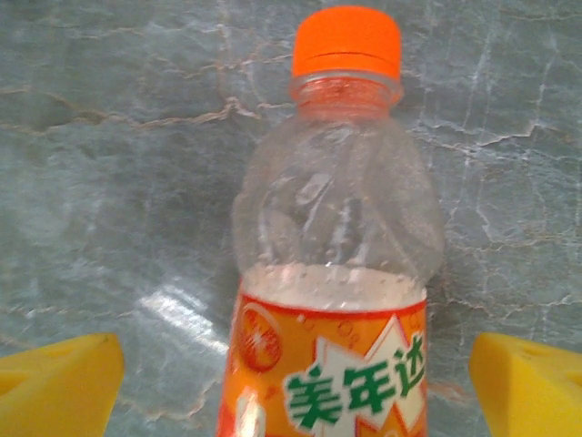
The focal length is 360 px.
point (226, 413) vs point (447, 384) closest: Point (226, 413).
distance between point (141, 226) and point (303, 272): 9.0 centimeters.
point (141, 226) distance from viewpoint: 14.0 centimeters.
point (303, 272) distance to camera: 7.5 centimeters.
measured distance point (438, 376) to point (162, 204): 12.0 centimeters.
